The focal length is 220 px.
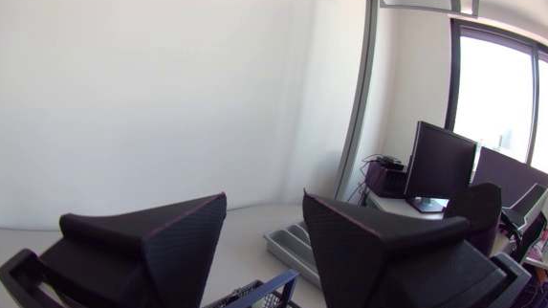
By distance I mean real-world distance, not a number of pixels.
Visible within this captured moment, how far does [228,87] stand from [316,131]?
0.578 m

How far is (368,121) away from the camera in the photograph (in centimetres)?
166.6

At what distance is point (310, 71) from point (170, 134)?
70.7 cm

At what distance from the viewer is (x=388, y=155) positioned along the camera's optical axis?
2.055m

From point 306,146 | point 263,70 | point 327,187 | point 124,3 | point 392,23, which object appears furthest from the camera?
point 392,23

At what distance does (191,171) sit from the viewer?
2.396ft

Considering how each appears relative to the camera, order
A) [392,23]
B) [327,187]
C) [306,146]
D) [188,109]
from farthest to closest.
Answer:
[392,23]
[327,187]
[306,146]
[188,109]

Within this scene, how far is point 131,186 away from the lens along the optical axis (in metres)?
0.589

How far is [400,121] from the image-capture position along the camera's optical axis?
1959mm

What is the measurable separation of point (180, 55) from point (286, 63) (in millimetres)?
466

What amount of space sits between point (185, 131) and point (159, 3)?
0.435m

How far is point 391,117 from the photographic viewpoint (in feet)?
6.640

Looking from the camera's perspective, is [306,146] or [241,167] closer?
[241,167]

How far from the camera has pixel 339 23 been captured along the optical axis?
1057mm

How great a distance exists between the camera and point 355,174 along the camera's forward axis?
1551mm

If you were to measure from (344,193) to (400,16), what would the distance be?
2.168 m

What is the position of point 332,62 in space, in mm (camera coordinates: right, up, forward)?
(327, 499, 1092)

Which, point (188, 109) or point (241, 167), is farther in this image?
point (241, 167)

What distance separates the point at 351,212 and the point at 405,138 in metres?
2.285

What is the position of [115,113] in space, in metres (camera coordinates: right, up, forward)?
(-0.459, 0.112, 0.498)

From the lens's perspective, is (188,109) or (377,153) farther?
(377,153)

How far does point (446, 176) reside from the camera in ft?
3.649

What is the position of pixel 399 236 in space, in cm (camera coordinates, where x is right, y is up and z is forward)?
(3.1, -2.1, 4.4)
